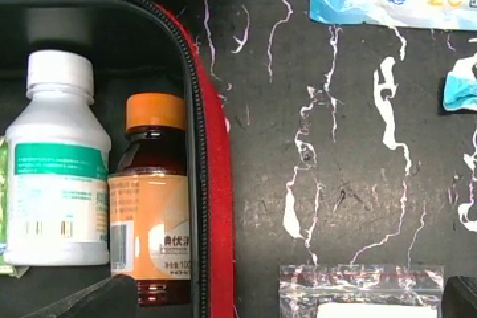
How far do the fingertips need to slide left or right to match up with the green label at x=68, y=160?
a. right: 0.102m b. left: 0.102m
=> b
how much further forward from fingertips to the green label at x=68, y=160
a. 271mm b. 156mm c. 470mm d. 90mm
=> d
